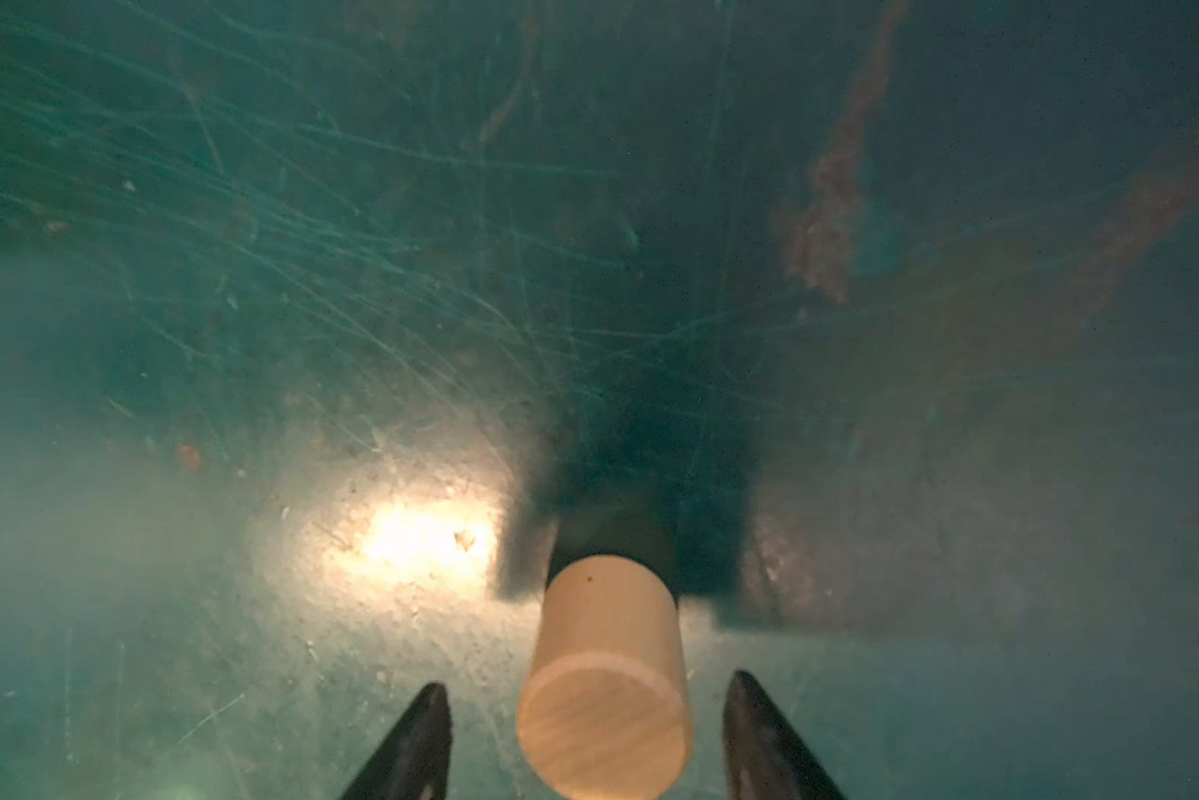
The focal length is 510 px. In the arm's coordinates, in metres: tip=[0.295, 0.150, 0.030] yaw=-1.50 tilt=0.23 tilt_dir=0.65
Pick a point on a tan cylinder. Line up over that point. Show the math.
Tan cylinder: at (603, 692)
Spot straight below the gripper: (568, 707)
Offset right in the image ≈ 0.007 m
Offset up in the image ≈ 0.012 m
Image right, in the arm's axes = (cos(yaw), sin(yaw)) = (cos(-1.50), sin(-1.50)) = (0.071, -0.997)
Image up, in the arm's axes = (-sin(yaw), cos(yaw)) = (0.997, 0.071)
Move = offset right * image right + offset up * image up = 0.007 * (0.071, -0.997) + 0.012 * (0.997, 0.071) = (0.012, -0.006) m
Goal = tip + move = (0.295, 0.150) + (0.012, -0.006) = (0.307, 0.144) m
Distance to move = sqrt(0.012^2 + (-0.006)^2) = 0.013 m
Lined up before the move (within 0.02 m)? 0.013 < 0.02, so yes
